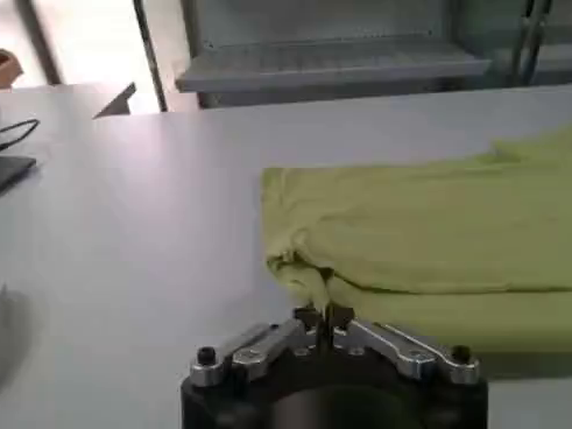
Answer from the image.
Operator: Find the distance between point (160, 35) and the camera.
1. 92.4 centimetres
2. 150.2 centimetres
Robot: 2
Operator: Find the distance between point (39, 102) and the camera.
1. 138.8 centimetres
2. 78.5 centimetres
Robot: 2
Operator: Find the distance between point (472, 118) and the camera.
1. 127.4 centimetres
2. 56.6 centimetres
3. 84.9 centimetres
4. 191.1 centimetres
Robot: 2
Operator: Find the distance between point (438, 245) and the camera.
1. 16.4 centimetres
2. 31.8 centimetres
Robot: 2
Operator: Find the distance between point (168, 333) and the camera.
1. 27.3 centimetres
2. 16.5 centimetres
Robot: 1
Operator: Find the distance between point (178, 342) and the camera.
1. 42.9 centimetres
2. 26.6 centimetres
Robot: 2
